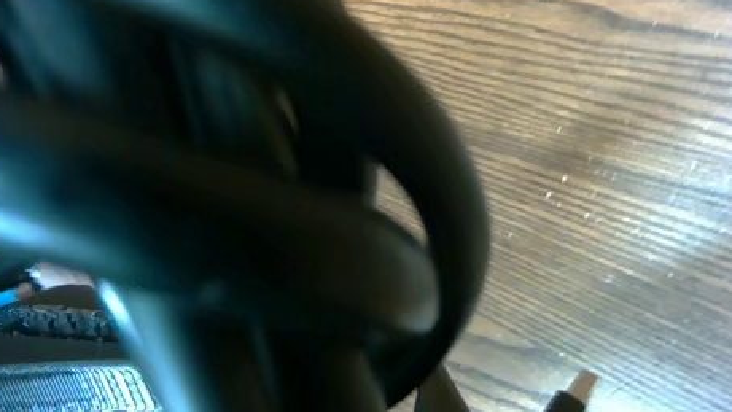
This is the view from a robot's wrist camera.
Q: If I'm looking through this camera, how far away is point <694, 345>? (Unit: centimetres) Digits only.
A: 19.3
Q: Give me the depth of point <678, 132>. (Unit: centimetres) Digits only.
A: 19.6
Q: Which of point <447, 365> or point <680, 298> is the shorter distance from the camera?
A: point <680, 298>
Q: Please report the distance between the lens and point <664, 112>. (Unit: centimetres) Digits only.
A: 20.0
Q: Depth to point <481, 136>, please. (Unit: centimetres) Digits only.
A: 26.1
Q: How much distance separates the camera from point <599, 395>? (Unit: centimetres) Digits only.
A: 21.9
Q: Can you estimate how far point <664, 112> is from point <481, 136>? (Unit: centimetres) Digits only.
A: 8.7
